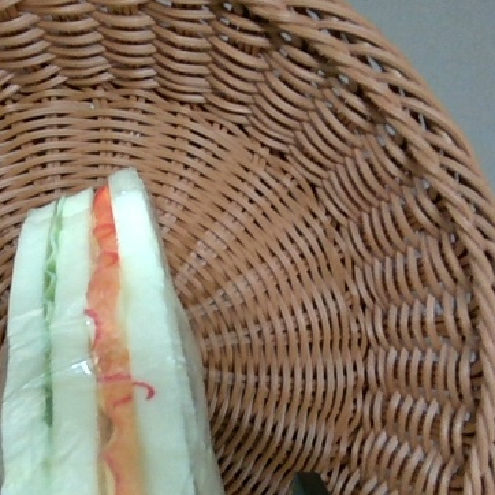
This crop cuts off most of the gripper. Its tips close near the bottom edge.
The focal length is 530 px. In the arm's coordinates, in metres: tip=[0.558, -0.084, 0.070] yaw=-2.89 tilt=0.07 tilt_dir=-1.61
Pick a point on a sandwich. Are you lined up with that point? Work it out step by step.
Sandwich: pixel (111, 427)
Going straight down, the gripper lands at: (140, 481)
Error right in the picture ≈ -0.004 m
Error up in the picture ≈ 0.027 m
Picture right, in the arm's axes = (cos(yaw), sin(yaw)) = (cos(-2.89), sin(-2.89)) = (-0.969, -0.249)
Picture up, in the arm's axes = (-sin(yaw), cos(yaw)) = (0.249, -0.969)
Move = error right × picture right + error up × picture up = -0.004 × (-0.969, -0.249) + 0.027 × (0.249, -0.969) = (0.011, -0.025) m
Target = tip + move = (0.558, -0.084) + (0.011, -0.025) = (0.569, -0.109) m
Distance to move = √(0.011² + (-0.025)²) = 0.027 m
Lined up (within 0.02 m)? 0.027 ≥ 0.02, so no
